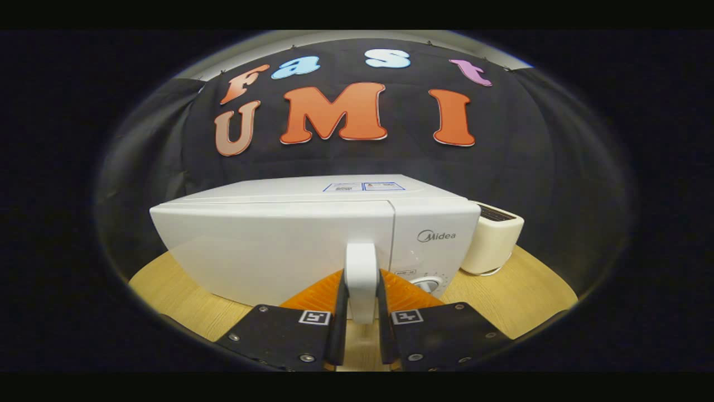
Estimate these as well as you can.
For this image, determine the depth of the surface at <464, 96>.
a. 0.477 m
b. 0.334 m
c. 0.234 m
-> a
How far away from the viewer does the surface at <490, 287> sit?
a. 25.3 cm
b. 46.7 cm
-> a
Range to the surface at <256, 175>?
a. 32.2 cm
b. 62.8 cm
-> b
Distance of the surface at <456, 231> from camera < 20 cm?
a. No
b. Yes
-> b
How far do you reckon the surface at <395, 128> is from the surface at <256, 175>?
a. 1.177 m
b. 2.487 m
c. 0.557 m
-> c
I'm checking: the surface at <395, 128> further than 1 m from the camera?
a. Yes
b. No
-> b
